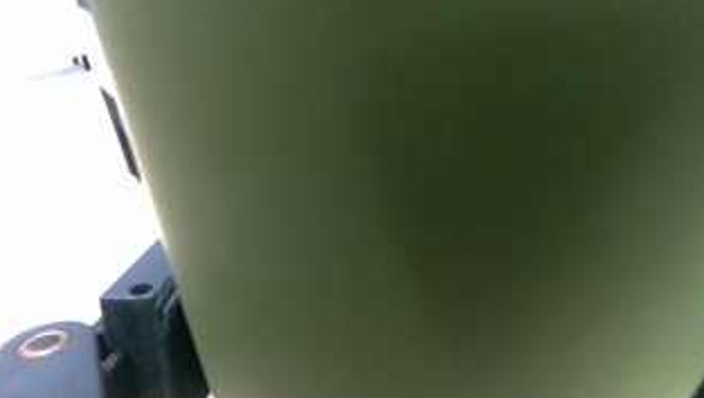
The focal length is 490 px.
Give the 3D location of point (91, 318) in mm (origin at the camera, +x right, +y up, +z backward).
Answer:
(-101, -46, -195)

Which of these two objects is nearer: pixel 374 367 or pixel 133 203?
pixel 374 367

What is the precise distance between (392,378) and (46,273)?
0.210 m

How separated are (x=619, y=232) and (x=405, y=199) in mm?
22

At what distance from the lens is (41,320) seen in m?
0.196

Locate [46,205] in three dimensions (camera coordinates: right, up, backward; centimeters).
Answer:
(-15.8, -0.3, -26.0)

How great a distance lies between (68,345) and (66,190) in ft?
0.776

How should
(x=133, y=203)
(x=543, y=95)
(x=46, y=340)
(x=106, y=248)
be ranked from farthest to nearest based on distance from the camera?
(x=133, y=203) > (x=106, y=248) > (x=46, y=340) > (x=543, y=95)

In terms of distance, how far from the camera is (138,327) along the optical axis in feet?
0.228

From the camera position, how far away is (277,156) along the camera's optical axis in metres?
0.044

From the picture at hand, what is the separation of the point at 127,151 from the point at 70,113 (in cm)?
12.2

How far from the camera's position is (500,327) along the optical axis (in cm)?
5.3

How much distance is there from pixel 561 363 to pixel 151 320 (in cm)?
5.4

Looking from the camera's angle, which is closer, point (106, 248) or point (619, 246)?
point (619, 246)

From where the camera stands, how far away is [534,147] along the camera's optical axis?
0.042 m

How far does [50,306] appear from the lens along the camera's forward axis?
20.1 cm

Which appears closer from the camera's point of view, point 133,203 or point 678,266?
point 678,266

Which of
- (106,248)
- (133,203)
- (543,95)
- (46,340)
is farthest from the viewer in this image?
(133,203)

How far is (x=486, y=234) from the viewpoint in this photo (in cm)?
4.6

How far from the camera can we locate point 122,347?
71mm

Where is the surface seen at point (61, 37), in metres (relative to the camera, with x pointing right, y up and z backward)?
(-0.838, 0.469, -1.443)

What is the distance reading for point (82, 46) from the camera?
4.901ft

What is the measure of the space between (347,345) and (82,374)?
34 millimetres
